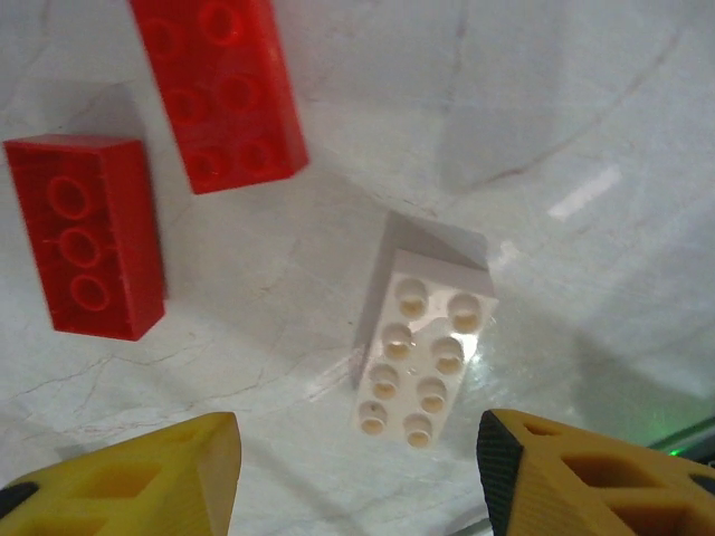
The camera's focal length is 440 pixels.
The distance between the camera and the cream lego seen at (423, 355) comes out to 135 millimeters.
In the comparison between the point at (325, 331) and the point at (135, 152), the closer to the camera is the point at (135, 152).
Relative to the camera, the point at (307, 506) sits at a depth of 203 millimeters.
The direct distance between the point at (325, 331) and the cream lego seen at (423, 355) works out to 42 millimeters.
